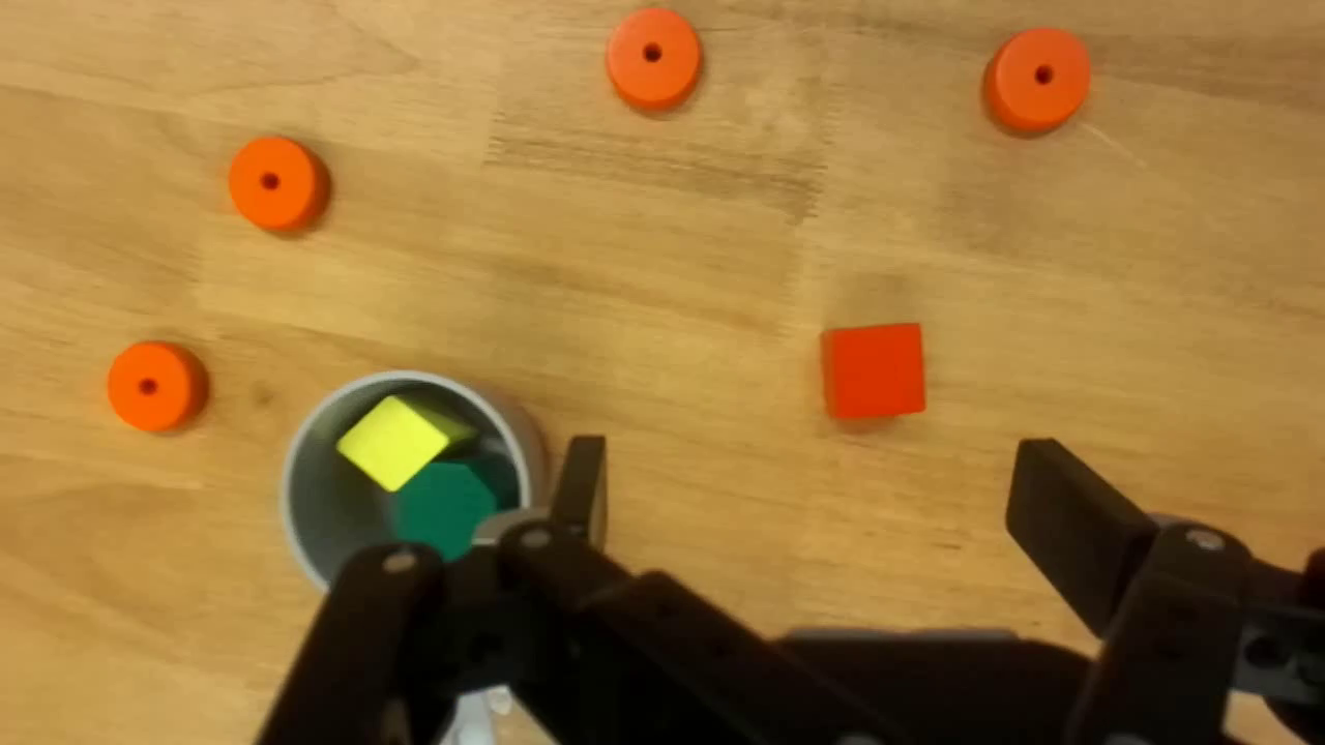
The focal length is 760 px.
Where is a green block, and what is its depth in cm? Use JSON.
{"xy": [445, 507], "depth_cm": 27.2}
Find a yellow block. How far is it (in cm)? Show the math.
Pixel: (392, 444)
Endpoints: (367, 473), (438, 408)
Size in the image = sqrt((438 - 367)^2 + (473 - 408)^2) = 96 px
Real size: about 3.4 cm
Depth = focal length * real size / size in the image = 760 * 3.4 / 96 = 26.9 cm
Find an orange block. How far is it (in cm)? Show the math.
Pixel: (875, 371)
Endpoints: (823, 377), (924, 369)
Size in the image = sqrt((924 - 823)^2 + (377 - 369)^2) = 101 px
Real size: about 3.6 cm
Depth = focal length * real size / size in the image = 760 * 3.6 / 101 = 27.1 cm
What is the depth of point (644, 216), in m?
0.305
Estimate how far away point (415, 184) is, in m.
0.308
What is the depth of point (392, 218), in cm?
31.0
